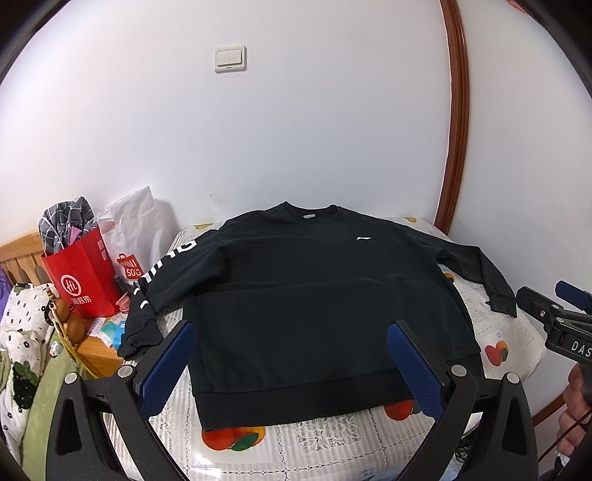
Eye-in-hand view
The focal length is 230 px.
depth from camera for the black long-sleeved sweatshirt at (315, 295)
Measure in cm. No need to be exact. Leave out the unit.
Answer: 43
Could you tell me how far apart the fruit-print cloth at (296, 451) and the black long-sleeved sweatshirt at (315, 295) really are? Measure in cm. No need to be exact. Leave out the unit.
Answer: 28
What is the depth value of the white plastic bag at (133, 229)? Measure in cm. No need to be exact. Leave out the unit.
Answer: 54
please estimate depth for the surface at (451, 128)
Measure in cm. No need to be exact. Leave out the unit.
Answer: 61
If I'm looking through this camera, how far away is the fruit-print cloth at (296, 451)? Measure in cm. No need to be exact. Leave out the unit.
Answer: 20
